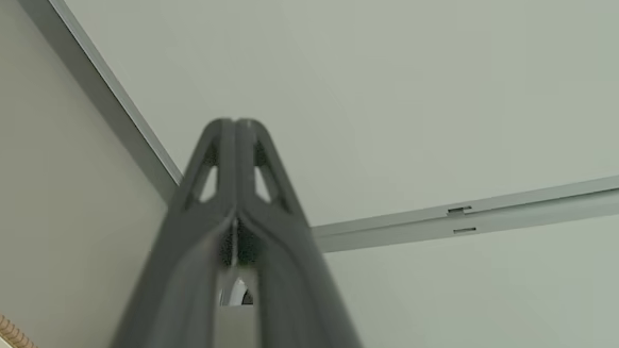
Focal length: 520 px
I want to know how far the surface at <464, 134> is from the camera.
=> 0.758 m
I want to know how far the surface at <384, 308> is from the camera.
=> 1.080 m
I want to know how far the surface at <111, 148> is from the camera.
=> 0.796 m
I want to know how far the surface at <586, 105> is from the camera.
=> 0.716 m
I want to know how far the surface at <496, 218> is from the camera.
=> 0.882 m
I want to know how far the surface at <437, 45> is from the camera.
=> 0.654 m
